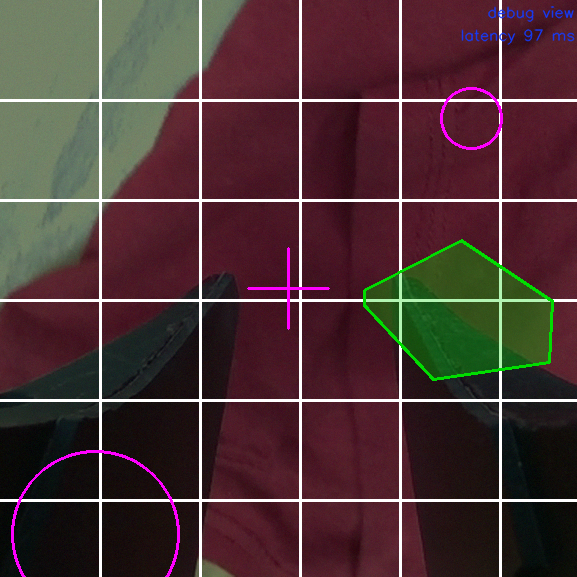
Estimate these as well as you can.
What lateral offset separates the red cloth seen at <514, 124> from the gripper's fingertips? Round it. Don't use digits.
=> Right by two inches.
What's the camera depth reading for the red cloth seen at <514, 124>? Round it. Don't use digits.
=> Six inches.
